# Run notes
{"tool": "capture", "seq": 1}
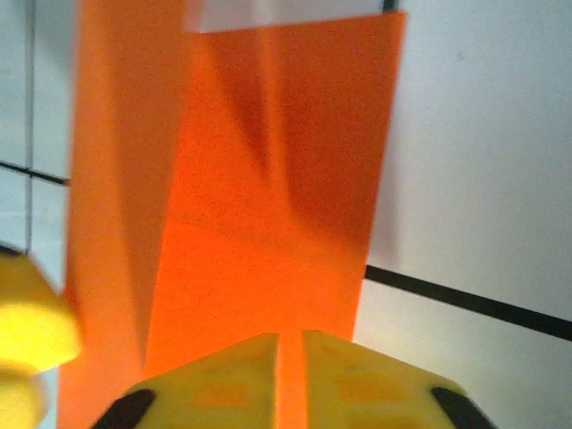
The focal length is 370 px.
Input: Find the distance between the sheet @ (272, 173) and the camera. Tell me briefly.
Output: I'd say 4.5 in.
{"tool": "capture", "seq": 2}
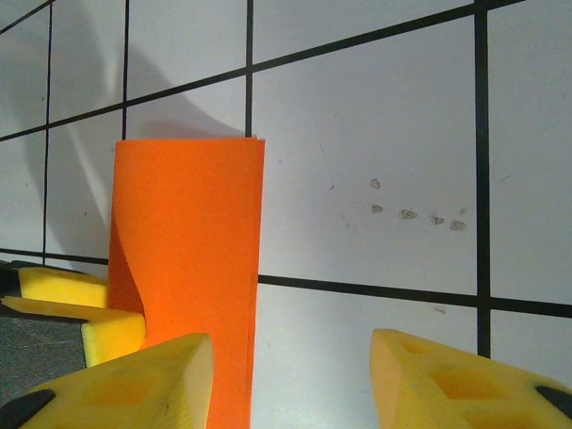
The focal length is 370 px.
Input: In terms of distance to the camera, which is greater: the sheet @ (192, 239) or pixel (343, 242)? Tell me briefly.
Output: I'd go with the sheet @ (192, 239).
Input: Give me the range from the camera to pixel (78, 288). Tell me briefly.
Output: Around 8.4 in.
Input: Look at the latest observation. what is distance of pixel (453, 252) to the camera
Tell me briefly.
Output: 5.1 in.
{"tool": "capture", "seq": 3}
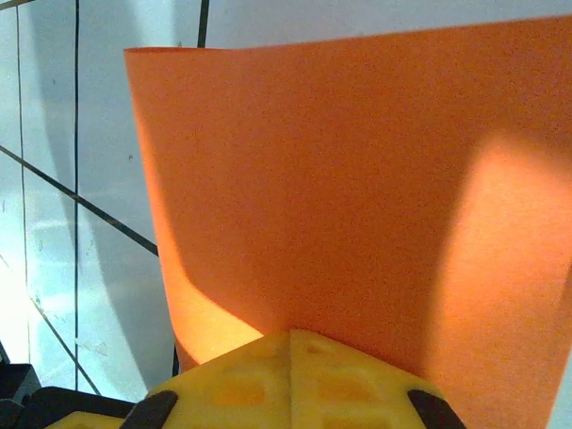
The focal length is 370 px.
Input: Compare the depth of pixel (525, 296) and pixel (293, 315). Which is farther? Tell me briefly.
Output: My answer is pixel (293, 315).
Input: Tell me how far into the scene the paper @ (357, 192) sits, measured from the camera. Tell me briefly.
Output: It's about 3.0 in away.
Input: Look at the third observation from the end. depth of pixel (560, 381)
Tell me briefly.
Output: 3.0 in, roughly.
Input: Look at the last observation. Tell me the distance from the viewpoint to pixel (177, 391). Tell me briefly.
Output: Estimated at 2.5 in.
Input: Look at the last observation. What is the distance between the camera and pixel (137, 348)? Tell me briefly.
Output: Approximately 6.3 in.
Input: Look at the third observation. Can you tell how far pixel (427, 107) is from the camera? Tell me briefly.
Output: 2.5 in or so.
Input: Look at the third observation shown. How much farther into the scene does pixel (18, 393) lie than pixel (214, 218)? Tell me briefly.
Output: About 1.1 in further away.
